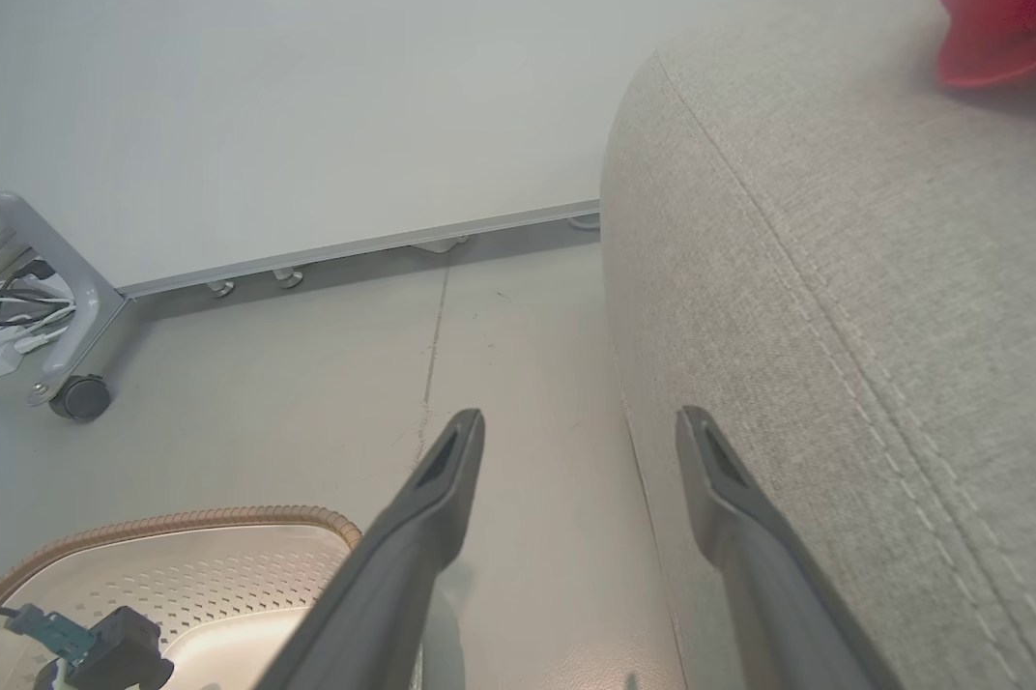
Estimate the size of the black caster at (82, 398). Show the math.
True size ≈ 6.4 cm
Endpoints: (67, 417), (100, 378)
Size in pixels = sqrt((100 - 67)^2 + (417 - 378)^2) = 51 px
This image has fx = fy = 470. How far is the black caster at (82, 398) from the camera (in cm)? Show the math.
Depth = focal length * true size / size in pixels = 470 * 6.4 / 51 = 59.0 cm
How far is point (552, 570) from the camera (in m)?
0.436
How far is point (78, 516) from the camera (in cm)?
53.1
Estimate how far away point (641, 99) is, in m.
0.285
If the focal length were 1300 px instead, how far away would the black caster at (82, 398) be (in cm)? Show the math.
Depth = focal length * true size / size in pixels = 1300 * 6.4 / 51 = 163.1 cm
